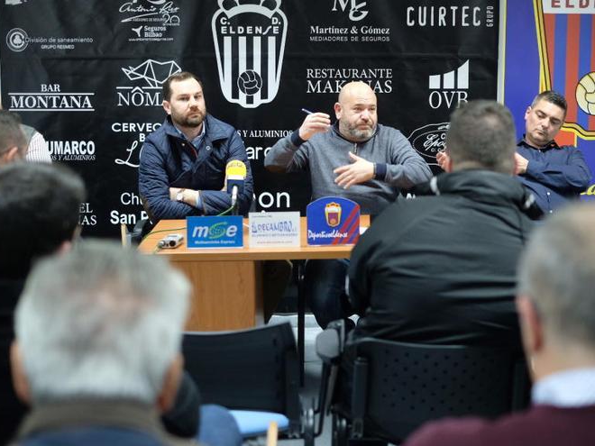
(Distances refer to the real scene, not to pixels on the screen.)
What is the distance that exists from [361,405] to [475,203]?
0.63 m

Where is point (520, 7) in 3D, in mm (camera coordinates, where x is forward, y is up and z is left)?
(5606, 1319, -1365)

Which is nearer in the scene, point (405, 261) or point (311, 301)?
point (405, 261)

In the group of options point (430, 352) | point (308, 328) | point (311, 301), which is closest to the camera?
point (430, 352)

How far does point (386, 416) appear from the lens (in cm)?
248

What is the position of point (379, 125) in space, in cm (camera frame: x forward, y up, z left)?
(472, 50, -42)

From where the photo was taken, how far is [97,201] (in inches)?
227

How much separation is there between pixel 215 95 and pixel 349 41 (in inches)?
34.8

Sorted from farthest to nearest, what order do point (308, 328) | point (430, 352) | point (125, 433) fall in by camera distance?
point (308, 328) > point (430, 352) > point (125, 433)

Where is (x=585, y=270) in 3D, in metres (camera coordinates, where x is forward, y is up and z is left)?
(1.14, -0.06, -0.36)

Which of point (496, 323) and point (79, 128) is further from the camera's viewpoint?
point (79, 128)

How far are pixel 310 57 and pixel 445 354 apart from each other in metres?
3.58

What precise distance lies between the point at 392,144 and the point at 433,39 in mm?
1303

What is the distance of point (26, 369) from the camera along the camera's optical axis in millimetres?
1187

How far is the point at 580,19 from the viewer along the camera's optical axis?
5594 millimetres

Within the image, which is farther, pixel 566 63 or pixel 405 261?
pixel 566 63

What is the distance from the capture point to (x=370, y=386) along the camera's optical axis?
247cm

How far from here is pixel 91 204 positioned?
5760 mm

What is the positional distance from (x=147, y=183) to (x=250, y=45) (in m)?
1.39

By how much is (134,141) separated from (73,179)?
3.83 meters

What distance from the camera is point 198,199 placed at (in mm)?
4507

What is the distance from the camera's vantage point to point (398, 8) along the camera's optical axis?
5627mm

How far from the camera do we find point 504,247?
239 centimetres
